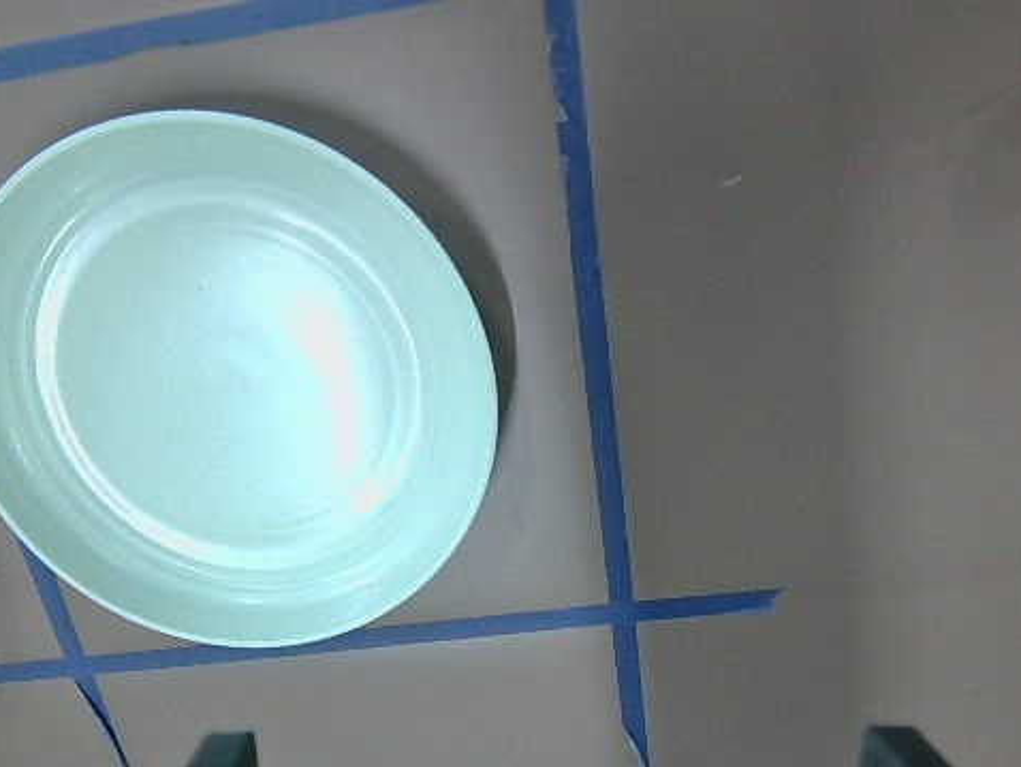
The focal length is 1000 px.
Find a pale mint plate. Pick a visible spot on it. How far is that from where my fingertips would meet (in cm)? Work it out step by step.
Where the fingertips would meet: pixel (555, 752), depth ≈ 15.9 cm
Pale mint plate: pixel (223, 385), depth ≈ 36.8 cm
Ahead = object depth − fingertip depth = 36.8 − 15.9 = 20.9 cm
Right of the fingertips ≈ -10.8 cm
Down from the fingertips ≈ -8.5 cm
Total distance = √(ahead² + right² + down²) = √(20.9² + (-10.8)² + (-8.5)²) = 25.0 cm
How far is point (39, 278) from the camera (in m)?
0.350
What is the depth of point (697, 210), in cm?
33.6
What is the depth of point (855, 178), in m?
0.329
